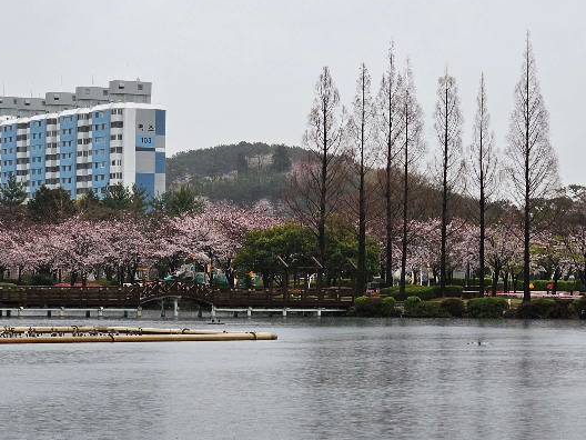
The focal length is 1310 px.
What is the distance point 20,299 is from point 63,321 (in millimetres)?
9784

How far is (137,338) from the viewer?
48140mm

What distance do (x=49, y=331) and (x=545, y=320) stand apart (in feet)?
102

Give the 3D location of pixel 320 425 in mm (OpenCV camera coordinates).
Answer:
(465, 3536, 22843)

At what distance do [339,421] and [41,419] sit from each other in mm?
5245

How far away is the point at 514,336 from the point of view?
5482cm

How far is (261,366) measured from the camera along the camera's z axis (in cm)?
3642

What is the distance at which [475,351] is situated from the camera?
144 ft

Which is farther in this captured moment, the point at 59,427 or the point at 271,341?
the point at 271,341

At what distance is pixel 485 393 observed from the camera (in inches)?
1135

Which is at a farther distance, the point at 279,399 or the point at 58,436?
the point at 279,399

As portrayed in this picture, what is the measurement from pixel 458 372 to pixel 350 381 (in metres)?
4.35

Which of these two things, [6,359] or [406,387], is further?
[6,359]

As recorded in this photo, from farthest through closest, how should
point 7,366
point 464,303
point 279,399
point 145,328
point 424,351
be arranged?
point 464,303 > point 145,328 > point 424,351 > point 7,366 > point 279,399

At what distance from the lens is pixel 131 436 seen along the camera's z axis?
69.1 feet

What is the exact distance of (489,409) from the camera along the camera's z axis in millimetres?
25575

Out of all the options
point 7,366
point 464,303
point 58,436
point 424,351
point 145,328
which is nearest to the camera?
point 58,436

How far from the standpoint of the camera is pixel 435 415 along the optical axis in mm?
24568

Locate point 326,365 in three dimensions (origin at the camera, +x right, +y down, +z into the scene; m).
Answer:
(0.95, 4.07, 37.16)

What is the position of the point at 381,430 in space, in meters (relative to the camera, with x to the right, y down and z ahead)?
(1.47, 3.52, 22.18)

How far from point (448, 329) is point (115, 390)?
112 ft

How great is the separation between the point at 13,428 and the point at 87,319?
4824 centimetres

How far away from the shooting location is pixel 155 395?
27.6 meters
